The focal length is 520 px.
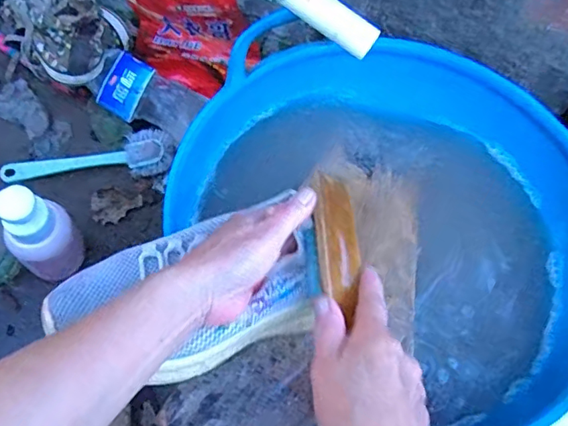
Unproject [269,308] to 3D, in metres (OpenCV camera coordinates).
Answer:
(-0.011, 0.067, 0.371)

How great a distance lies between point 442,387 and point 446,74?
327mm

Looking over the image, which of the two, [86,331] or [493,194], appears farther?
[493,194]

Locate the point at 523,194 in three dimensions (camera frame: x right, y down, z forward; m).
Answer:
(0.250, -0.020, 0.576)

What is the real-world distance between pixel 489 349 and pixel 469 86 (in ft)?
0.914

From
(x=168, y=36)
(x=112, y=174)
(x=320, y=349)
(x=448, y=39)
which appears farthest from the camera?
(x=168, y=36)

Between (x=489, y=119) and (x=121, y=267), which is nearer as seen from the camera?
(x=121, y=267)

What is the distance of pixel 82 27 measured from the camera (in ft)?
1.877

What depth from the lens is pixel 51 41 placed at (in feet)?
1.900

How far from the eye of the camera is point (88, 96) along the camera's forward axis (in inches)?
26.38

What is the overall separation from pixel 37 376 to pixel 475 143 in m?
0.502

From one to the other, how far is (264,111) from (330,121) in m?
0.076

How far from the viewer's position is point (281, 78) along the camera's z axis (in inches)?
21.86

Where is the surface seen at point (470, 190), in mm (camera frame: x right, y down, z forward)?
(200, -25, 588)

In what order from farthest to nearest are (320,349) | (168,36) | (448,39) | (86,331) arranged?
(168,36), (448,39), (320,349), (86,331)

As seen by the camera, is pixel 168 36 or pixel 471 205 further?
pixel 168 36

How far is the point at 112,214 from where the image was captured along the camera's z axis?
624mm

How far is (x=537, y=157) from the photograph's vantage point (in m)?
0.570

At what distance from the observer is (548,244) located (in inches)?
21.56

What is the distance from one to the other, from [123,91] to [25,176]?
161 mm

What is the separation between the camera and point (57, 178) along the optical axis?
2.088 feet

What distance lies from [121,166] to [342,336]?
41.0cm

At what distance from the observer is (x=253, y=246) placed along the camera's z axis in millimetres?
336
